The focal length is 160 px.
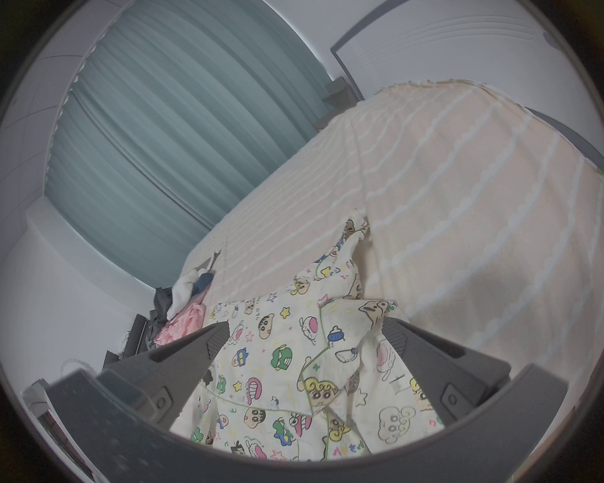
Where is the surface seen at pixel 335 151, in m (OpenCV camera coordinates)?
(0.130, -0.352, 0.580)

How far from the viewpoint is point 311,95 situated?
110.1 centimetres

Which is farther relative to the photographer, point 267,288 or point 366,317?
point 267,288

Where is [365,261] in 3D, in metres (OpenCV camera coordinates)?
(0.110, 0.035, 0.270)

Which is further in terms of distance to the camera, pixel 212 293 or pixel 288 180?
pixel 288 180

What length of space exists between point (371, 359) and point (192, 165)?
1657 mm

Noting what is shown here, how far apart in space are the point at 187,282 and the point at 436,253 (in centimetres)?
76.4

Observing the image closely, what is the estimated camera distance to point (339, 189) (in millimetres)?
438

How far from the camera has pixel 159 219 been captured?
4.466 feet

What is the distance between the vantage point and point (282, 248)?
44.9 centimetres

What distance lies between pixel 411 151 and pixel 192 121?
1509 mm

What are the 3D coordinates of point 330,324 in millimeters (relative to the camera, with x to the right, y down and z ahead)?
(33, 96, 176)

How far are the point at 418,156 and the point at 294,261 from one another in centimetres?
36.2

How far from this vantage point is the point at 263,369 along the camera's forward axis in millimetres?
250

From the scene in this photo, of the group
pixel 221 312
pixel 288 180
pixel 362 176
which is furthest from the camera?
pixel 288 180

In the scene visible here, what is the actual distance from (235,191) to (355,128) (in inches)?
48.25

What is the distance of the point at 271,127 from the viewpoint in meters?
1.150

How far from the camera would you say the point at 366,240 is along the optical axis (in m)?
0.291

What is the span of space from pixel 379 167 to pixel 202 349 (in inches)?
17.56

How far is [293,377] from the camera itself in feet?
0.699

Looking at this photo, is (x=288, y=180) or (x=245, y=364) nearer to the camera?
(x=245, y=364)

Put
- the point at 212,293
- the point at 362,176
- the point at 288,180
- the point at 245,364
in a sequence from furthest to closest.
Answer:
1. the point at 288,180
2. the point at 212,293
3. the point at 362,176
4. the point at 245,364

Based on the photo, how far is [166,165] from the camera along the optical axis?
3.605ft
